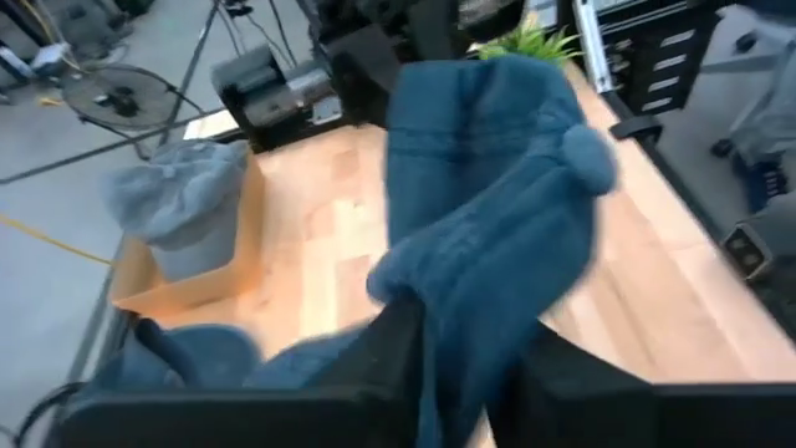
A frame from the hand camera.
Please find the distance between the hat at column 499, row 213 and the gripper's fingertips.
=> My estimate: 3.3 cm.
